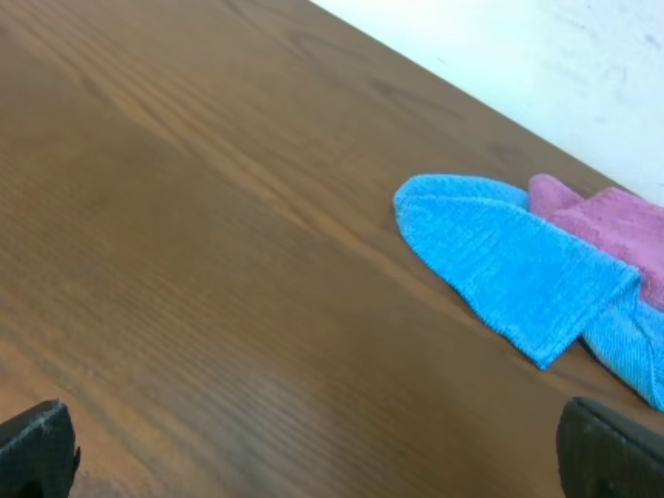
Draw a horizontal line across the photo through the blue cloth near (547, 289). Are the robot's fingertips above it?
No.

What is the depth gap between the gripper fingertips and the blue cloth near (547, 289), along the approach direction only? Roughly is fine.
The blue cloth near (547, 289): 9 inches.

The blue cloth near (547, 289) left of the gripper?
No

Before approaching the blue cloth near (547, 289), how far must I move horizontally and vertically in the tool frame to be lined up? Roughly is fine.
The gripper should go 6 inches to the right and 4 inches down.

